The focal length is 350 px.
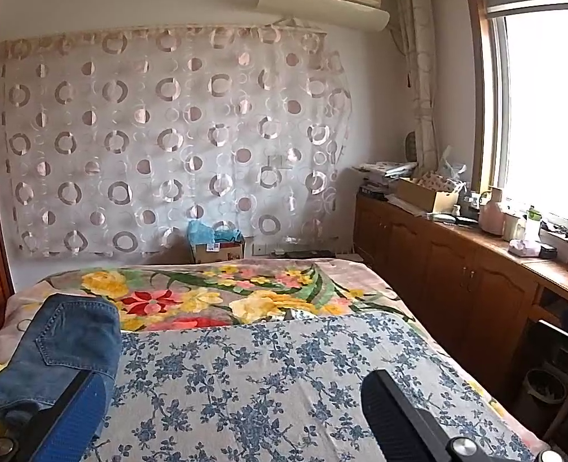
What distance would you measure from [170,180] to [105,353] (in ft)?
5.598

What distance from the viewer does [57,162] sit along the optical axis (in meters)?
1.731

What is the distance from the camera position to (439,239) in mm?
1681

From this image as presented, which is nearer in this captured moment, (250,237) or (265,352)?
(265,352)

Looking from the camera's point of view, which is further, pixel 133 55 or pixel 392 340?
pixel 133 55

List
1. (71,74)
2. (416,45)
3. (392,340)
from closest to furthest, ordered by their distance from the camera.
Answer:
(392,340) < (71,74) < (416,45)

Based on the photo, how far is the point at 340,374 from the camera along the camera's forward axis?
48.0 centimetres

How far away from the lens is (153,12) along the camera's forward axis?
67.68 inches

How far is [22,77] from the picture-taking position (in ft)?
5.020

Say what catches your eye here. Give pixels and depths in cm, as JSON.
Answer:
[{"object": "blue-flowered sheet", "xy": [252, 429], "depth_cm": 36.4}, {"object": "cardboard box", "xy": [221, 250], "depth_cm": 197.5}, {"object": "folded blue denim pants", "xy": [61, 356], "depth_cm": 38.1}, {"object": "colourful floral blanket", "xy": [230, 294], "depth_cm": 126.9}]

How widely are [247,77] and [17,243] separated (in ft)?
5.779

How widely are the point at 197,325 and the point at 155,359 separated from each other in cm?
57.6

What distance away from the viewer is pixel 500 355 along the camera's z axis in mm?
1266

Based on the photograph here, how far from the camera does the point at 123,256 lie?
199.6cm

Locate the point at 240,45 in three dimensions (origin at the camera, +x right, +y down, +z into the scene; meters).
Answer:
(-0.221, -1.145, 1.930)

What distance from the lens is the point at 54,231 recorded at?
5.936ft

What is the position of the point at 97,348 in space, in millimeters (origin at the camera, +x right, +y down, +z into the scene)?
(-260, 160, 421)

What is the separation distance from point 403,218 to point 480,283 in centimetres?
65.4
